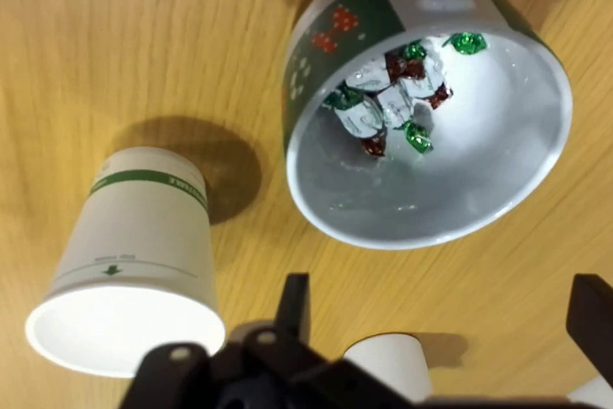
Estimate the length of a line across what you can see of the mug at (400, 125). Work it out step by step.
True size ≈ 12.0 cm
Opposite edges: (283, 125), (570, 125)
Size in pixels = 570 - 283 = 287 px
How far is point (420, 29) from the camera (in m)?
0.16
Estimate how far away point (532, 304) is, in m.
0.53
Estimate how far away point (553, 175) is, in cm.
36.6
